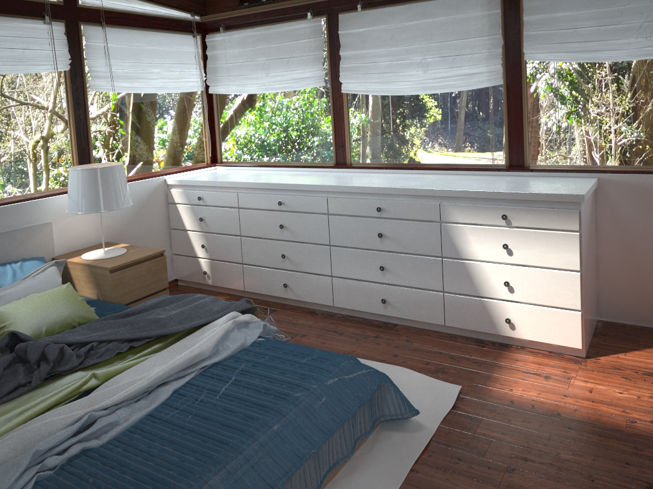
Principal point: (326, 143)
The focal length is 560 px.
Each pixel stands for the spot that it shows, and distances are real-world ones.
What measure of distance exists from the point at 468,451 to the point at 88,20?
3.65 metres

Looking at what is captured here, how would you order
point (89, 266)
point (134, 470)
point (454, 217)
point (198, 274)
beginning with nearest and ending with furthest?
point (134, 470)
point (454, 217)
point (89, 266)
point (198, 274)

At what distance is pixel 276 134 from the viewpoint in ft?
15.6

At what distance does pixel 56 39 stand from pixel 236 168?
5.76 ft

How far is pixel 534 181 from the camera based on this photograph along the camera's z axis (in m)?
3.34

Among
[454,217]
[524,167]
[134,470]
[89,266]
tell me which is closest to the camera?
[134,470]

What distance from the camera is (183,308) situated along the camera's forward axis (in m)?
2.75

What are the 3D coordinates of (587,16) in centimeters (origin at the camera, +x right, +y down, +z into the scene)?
(156, -76, 333)

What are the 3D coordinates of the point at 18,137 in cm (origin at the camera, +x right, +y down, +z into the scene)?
(-201, -4, 364)

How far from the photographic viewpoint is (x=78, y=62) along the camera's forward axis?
4.00 meters

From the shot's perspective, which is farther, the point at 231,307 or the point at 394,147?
the point at 394,147

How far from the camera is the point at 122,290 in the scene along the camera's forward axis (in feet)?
11.1

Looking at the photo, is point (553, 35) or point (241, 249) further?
point (241, 249)

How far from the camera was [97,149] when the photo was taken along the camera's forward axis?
13.5 feet

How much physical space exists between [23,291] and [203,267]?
5.17ft

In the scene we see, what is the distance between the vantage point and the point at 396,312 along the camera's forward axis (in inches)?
137

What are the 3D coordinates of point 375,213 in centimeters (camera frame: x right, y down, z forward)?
(31, 44, 349)

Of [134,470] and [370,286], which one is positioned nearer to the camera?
[134,470]

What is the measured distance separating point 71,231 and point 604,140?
3517 mm

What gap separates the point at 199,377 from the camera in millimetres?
2344

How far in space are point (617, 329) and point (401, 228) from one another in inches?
54.3

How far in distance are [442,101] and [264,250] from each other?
1.65 meters

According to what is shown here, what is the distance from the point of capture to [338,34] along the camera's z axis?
14.2 ft
